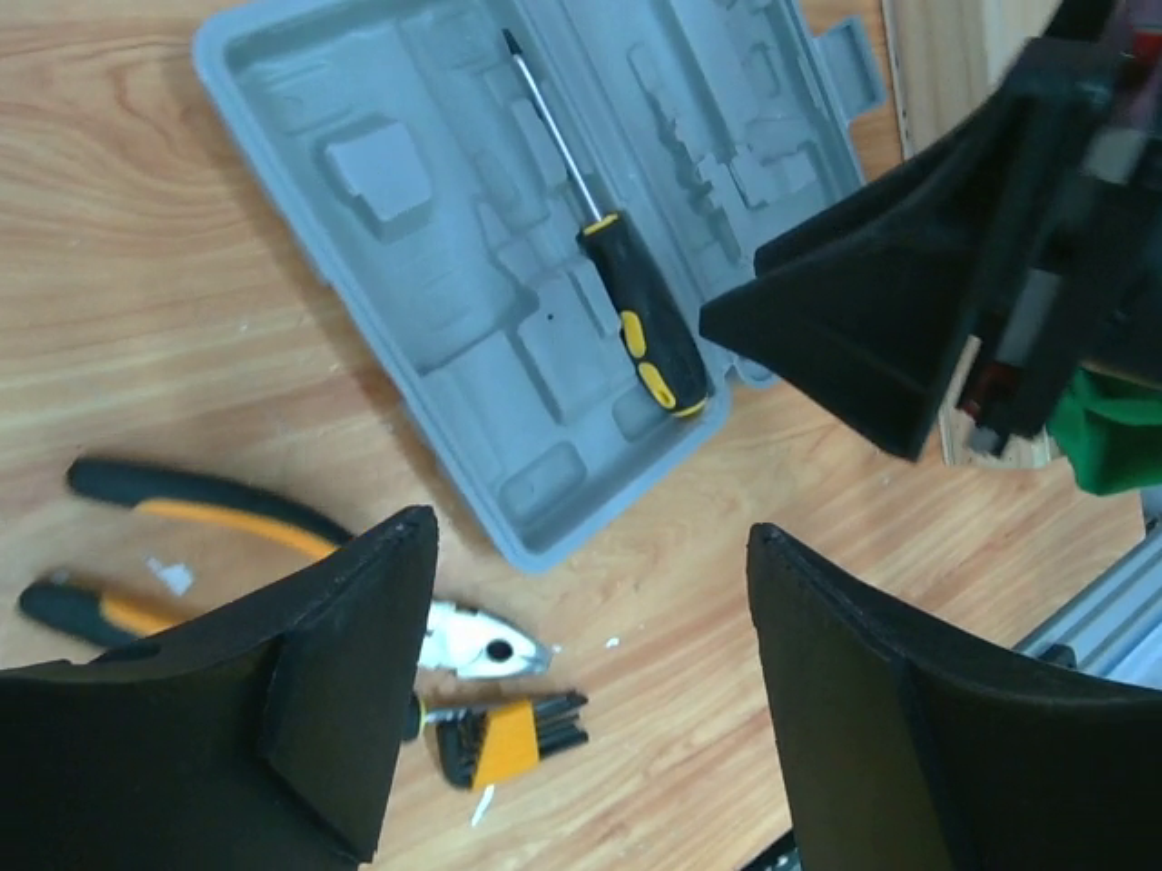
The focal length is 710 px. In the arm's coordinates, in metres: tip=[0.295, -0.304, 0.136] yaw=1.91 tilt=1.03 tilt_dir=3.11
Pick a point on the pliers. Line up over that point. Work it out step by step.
Pliers: at (469, 643)
Where the gripper would land: (416, 507)
Offset right in the image ≈ 0.017 m
Offset up in the image ≈ -0.046 m
Image right, in the arm's axes = (cos(yaw), sin(yaw)) = (cos(1.91), sin(1.91)) = (-0.333, 0.943)
Image up, in the arm's axes = (-sin(yaw), cos(yaw)) = (-0.943, -0.333)
Move = offset right × image right + offset up × image up = 0.017 × (-0.333, 0.943) + (-0.046) × (-0.943, -0.333) = (0.038, 0.031) m
New position = tip + move = (0.295, -0.304) + (0.038, 0.031) = (0.333, -0.273) m
Length of the move = √(0.038² + 0.031²) = 0.049 m
Lined up already (within 0.02 m)? 0.049 ≥ 0.02, so no
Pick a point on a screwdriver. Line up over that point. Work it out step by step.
Screwdriver: at (656, 334)
Where the gripper would land: (416, 507)
Offset right in the image ≈ 0.083 m
Offset up in the image ≈ 0.068 m
Image right, in the arm's axes = (cos(yaw), sin(yaw)) = (cos(1.91), sin(1.91)) = (-0.333, 0.943)
Image up, in the arm's axes = (-sin(yaw), cos(yaw)) = (-0.943, -0.333)
Move = offset right × image right + offset up × image up = 0.083 × (-0.333, 0.943) + 0.068 × (-0.943, -0.333) = (-0.092, 0.056) m
New position = tip + move = (0.295, -0.304) + (-0.092, 0.056) = (0.203, -0.248) m
Length of the move = √((-0.092)² + 0.056²) = 0.108 m
Lined up already (within 0.02 m)? 0.108 ≥ 0.02, so no
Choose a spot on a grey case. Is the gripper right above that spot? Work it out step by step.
Grey case: at (385, 126)
Where the gripper would land: (416, 507)
Offset right in the image ≈ -0.021 m
Offset up in the image ≈ 0.126 m
Image right, in the arm's axes = (cos(yaw), sin(yaw)) = (cos(1.91), sin(1.91)) = (-0.333, 0.943)
Image up, in the arm's axes = (-sin(yaw), cos(yaw)) = (-0.943, -0.333)
Move = offset right × image right + offset up × image up = -0.021 × (-0.333, 0.943) + 0.126 × (-0.943, -0.333) = (-0.112, -0.062) m
New position = tip + move = (0.295, -0.304) + (-0.112, -0.062) = (0.183, -0.366) m
Length of the move = √((-0.112)² + (-0.062)²) = 0.128 m
Lined up (within 0.02 m)? 0.128 ≥ 0.02, so no
